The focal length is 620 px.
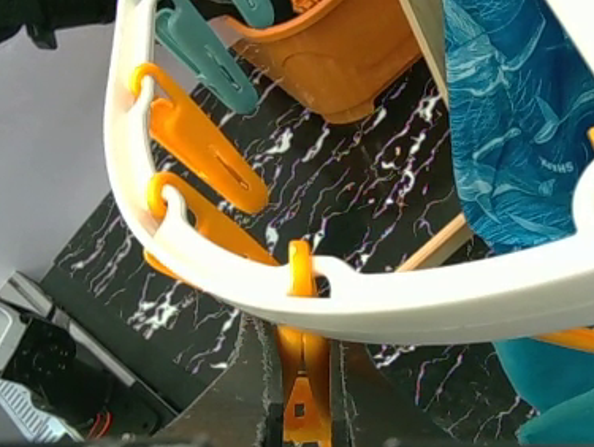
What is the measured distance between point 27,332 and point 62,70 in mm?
417

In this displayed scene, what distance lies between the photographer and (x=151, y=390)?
66.0 centimetres

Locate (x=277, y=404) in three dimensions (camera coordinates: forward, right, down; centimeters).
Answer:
(9.5, -0.3, 2.8)

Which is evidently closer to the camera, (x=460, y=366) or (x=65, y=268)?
(x=460, y=366)

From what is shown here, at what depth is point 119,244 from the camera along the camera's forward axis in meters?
0.82

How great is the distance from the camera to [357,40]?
64.4 cm

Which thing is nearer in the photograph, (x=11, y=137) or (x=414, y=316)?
(x=414, y=316)

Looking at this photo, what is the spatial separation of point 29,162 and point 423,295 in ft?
2.81

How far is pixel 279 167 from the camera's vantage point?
0.76 m

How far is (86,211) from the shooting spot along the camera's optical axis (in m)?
0.93

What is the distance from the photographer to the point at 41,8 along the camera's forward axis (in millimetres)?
523

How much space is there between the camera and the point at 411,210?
2.063 feet

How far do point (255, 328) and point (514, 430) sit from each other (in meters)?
0.40

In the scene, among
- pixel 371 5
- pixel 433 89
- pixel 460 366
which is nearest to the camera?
pixel 460 366

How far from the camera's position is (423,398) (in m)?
0.51

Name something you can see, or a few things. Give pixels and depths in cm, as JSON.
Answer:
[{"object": "orange clip", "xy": [309, 392], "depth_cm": 12.5}]

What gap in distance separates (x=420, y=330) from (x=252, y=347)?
34mm

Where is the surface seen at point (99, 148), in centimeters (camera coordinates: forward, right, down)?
(91.8, -28.8, -10.9)
